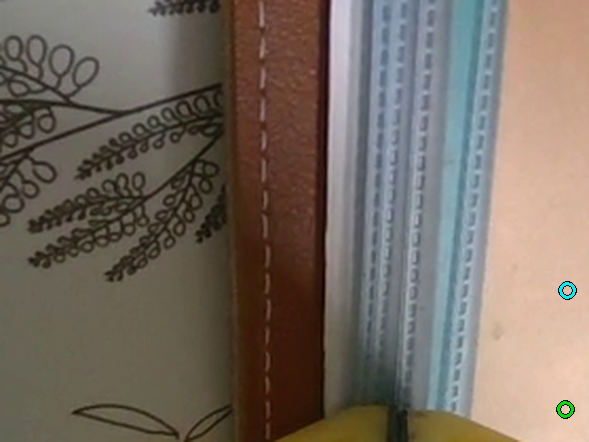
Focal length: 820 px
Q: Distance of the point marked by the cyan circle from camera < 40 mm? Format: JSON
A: {"value": false}
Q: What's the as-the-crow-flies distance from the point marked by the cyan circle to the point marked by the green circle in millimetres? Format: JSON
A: {"value_mm": 17}
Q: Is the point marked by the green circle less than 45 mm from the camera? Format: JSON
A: {"value": false}
